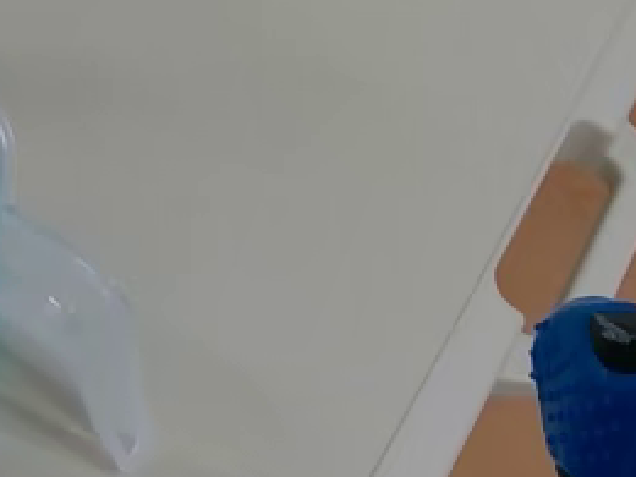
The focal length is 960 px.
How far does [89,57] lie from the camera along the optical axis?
1.299 ft

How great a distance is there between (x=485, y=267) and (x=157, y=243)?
127mm

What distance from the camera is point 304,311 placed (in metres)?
0.35

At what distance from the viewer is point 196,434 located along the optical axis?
318 millimetres

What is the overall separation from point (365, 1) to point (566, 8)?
9.7 centimetres

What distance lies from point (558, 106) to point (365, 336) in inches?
5.91

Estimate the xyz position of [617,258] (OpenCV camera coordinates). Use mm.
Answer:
(126, 9, 417)

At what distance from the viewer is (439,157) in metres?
0.40

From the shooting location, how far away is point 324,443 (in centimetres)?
32.6

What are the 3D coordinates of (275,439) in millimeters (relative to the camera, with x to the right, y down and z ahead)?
(-15, 69, 323)

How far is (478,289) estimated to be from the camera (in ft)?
1.22

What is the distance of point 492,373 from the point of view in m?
0.35

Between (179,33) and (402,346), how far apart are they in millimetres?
167

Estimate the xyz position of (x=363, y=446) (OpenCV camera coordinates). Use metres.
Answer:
(0.015, 0.072, 0.328)

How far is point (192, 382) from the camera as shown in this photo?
1.075ft

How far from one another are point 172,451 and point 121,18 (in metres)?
0.20

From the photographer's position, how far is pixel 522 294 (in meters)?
0.40
